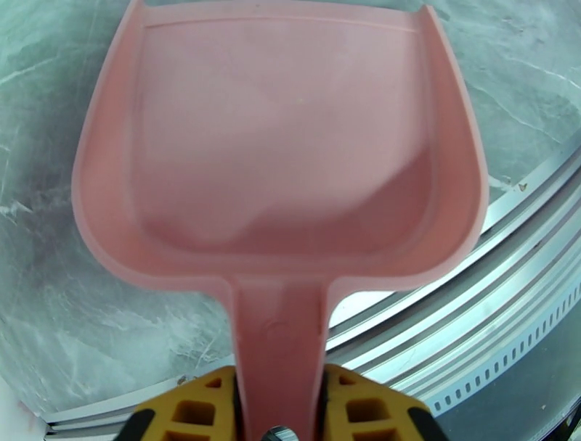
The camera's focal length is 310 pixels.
<question>Depth-wise, point (479, 211) or point (439, 89): which comes first?</question>
<answer>point (479, 211)</answer>
<question>What's the distance from my viewpoint to point (489, 418)?</question>
<answer>21.9 centimeters</answer>
<question>what's the gap in depth from point (118, 34) to point (486, 314)</question>
<answer>9.3 centimeters</answer>
<question>How far into the scene is point (449, 117), counting from the camera?</question>
<answer>9.4 centimeters</answer>
<question>Measure the straight-line distance from point (449, 117) to point (486, 314).</question>
<answer>16.7 centimeters</answer>
<question>How far is point (221, 159) from where the picture was taken?</question>
<answer>10.6 centimeters</answer>
